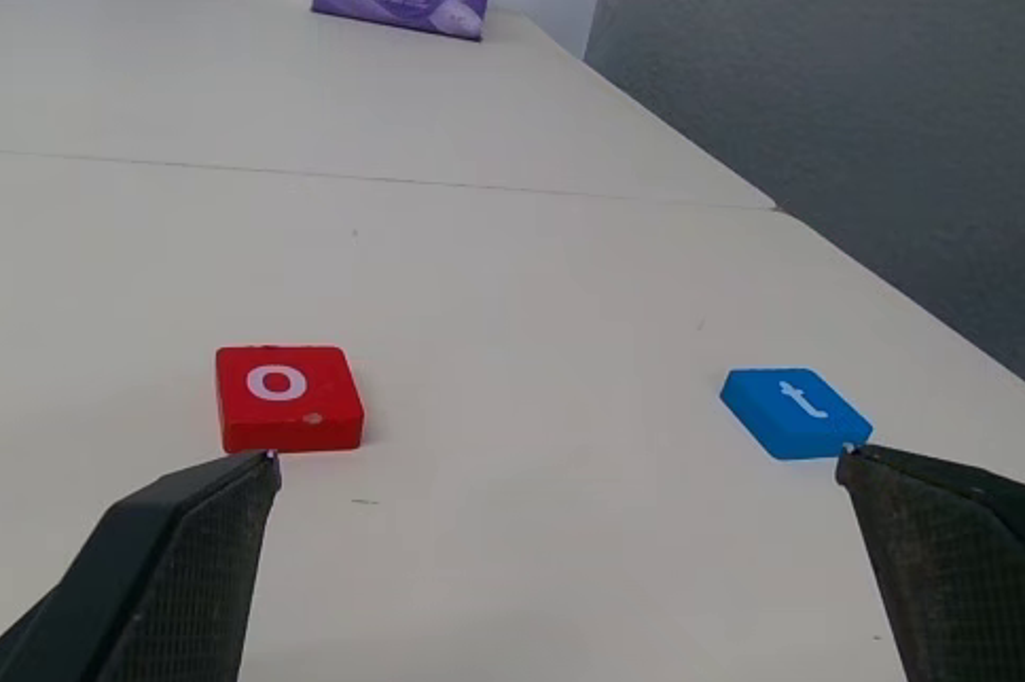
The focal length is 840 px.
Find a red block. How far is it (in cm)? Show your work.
Location: (286, 399)
Endpoints: (219, 399), (358, 399)
Span in pixels = 358 − 219 = 139 px
Real span ≈ 3.4 cm
Distance from the camera = focal length × real span / span in pixels = 840 × 3.4 / 139 = 20.5 cm
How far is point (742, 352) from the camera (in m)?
0.300
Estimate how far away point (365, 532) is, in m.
0.184
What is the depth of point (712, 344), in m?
0.300
